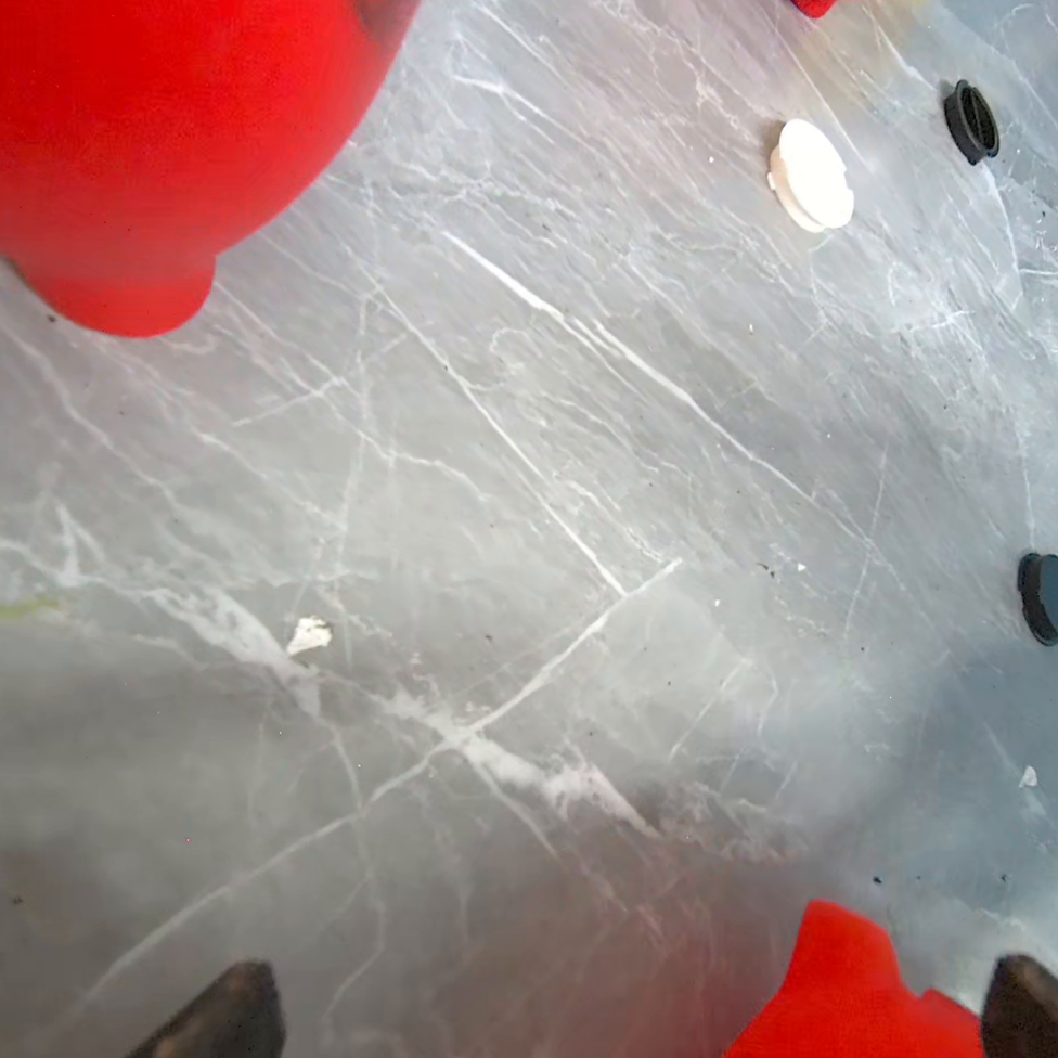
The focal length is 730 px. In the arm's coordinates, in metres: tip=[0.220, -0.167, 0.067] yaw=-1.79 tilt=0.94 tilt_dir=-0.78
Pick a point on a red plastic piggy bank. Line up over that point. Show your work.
Red plastic piggy bank: at (87, 107)
Where the gripper would land: (468, 943)
Gap right in the picture ≈ -0.072 m
Gap up in the picture ≈ 0.085 m
Picture right, in the arm's axes = (cos(yaw), sin(yaw)) = (cos(-1.79), sin(-1.79)) = (-0.217, -0.976)
Picture up, in the arm's axes = (-sin(yaw), cos(yaw)) = (0.976, -0.217)
Move = gap right × picture right + gap up × picture up = -0.072 × (-0.217, -0.976) + 0.085 × (0.976, -0.217) = (0.099, 0.052) m
Target = tip + move = (0.220, -0.167) + (0.099, 0.052) = (0.319, -0.115) m
Length of the move = √(0.099² + 0.052²) = 0.112 m
Lined up before moving (within 0.02 m)? 0.112 ≥ 0.02, so no
